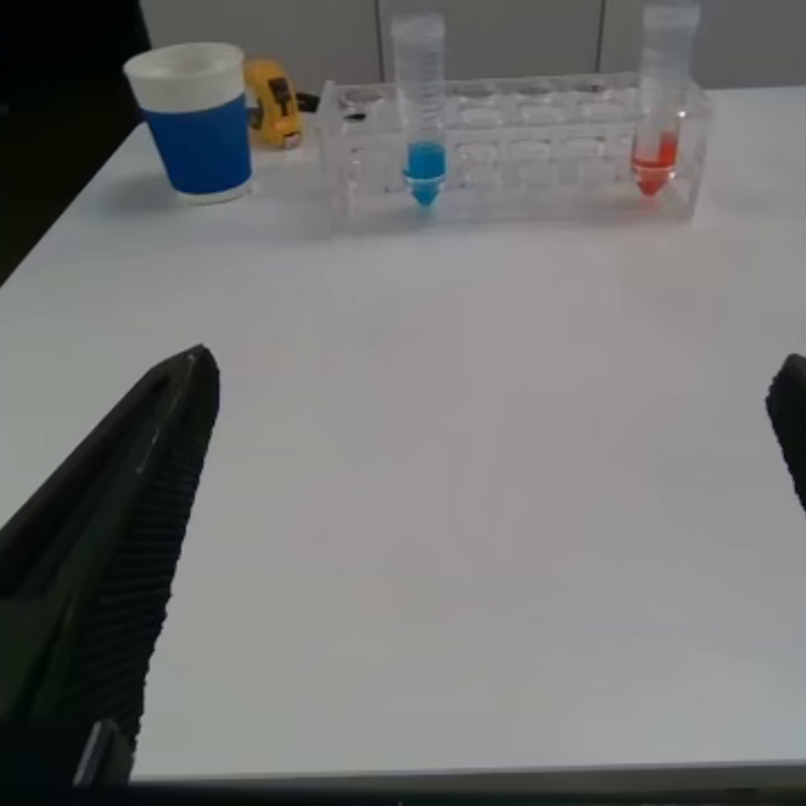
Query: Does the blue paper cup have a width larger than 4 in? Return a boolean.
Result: false
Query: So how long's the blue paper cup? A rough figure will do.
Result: Maybe 4 in.
